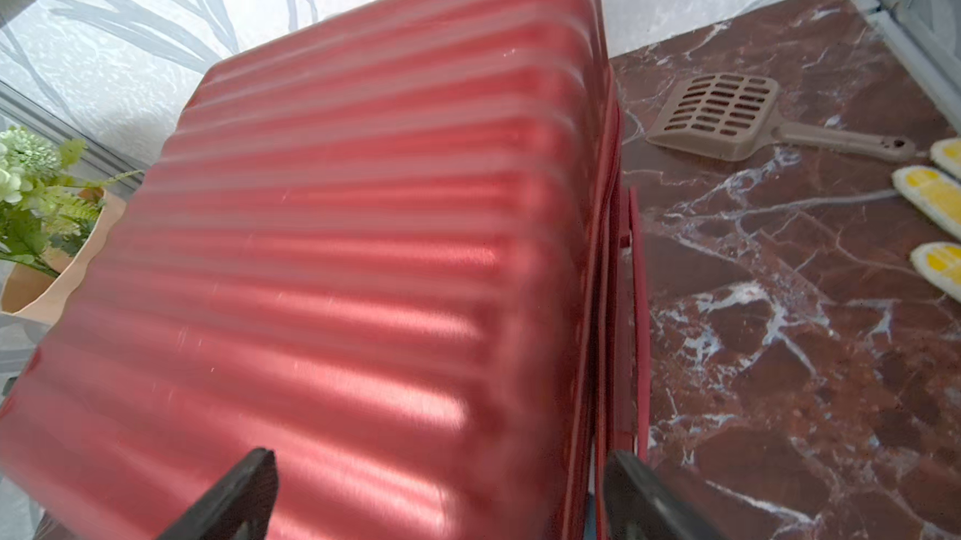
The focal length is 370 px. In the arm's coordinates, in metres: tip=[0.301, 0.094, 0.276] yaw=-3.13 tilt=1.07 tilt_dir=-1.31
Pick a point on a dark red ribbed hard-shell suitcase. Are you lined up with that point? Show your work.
Dark red ribbed hard-shell suitcase: pixel (340, 298)
Going straight down, the gripper lands at: (486, 473)
Error right in the picture ≈ -0.056 m
Error up in the picture ≈ 0.063 m
Picture right, in the arm's axes = (cos(yaw), sin(yaw)) = (cos(-3.13), sin(-3.13)) = (-1.000, -0.012)
Picture up, in the arm's axes = (-sin(yaw), cos(yaw)) = (0.012, -1.000)
Move = error right × picture right + error up × picture up = -0.056 × (-1.000, -0.012) + 0.063 × (0.012, -1.000) = (0.057, -0.062) m
New position = tip + move = (0.301, 0.094) + (0.057, -0.062) = (0.358, 0.032) m
Length of the move = √(0.057² + (-0.062)²) = 0.084 m
Lined up (within 0.02 m)? 0.084 ≥ 0.02, so no
